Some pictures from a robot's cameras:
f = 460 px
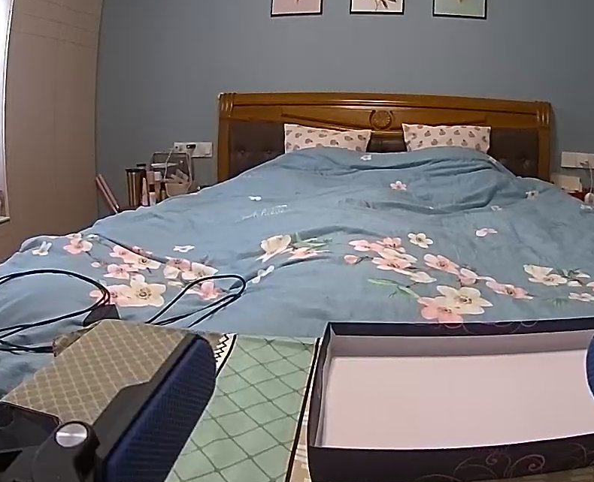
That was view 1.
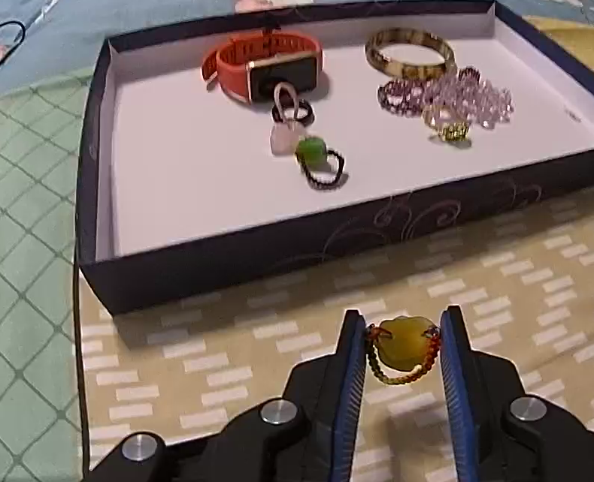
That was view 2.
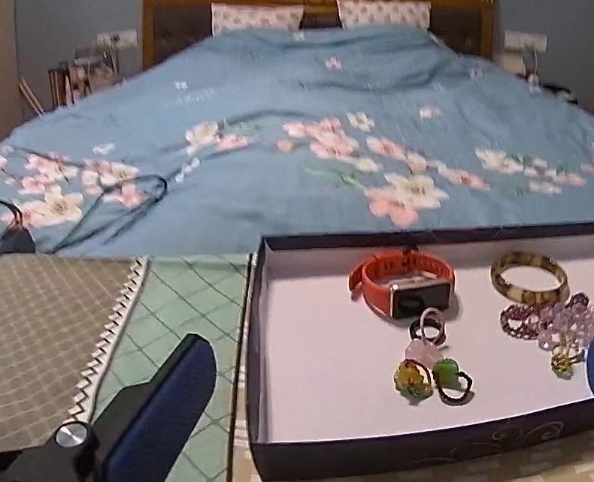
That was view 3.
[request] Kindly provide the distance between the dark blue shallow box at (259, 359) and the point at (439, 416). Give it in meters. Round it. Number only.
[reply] 0.1
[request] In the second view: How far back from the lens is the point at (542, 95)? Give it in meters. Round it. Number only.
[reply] 0.3
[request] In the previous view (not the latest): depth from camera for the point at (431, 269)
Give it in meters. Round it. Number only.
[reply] 0.2
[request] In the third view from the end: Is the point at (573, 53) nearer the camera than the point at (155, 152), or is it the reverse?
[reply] point at (573, 53)
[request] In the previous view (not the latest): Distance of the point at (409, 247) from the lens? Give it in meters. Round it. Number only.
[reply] 0.2
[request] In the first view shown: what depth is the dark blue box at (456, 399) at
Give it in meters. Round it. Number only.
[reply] 0.3
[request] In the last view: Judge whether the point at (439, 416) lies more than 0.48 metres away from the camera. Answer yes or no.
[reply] No
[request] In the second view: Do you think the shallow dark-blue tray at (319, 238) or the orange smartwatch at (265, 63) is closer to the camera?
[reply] shallow dark-blue tray
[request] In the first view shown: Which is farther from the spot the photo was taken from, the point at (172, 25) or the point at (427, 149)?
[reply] point at (172, 25)
